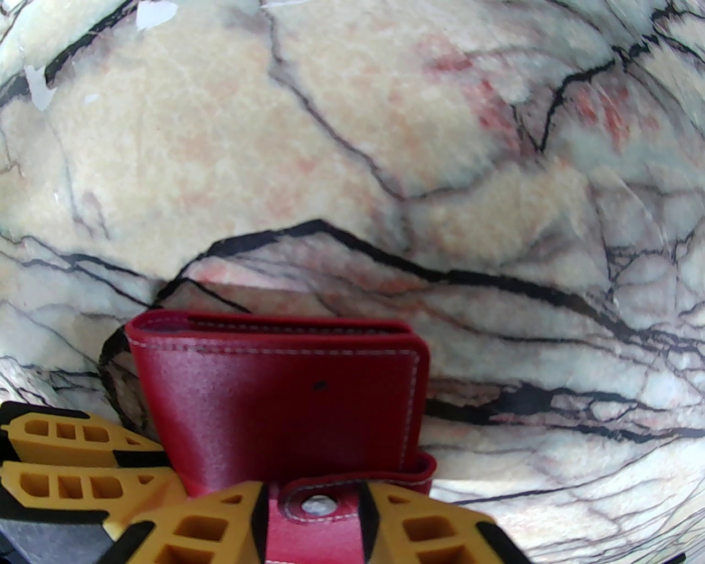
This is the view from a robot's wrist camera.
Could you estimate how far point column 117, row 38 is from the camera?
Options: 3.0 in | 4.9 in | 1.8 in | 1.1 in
3.0 in
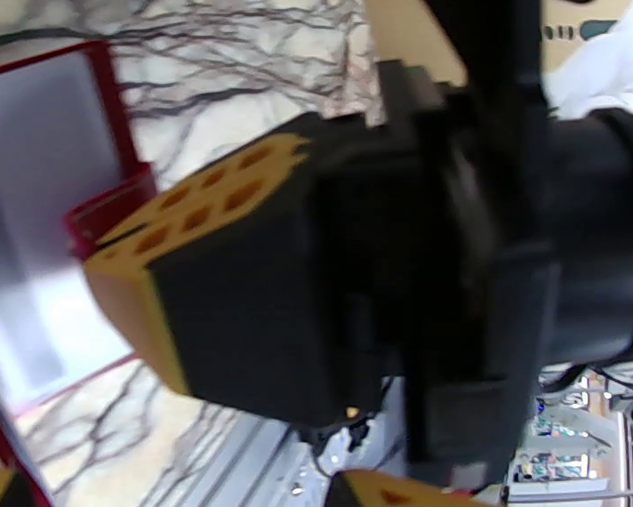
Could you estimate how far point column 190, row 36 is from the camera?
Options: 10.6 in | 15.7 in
10.6 in
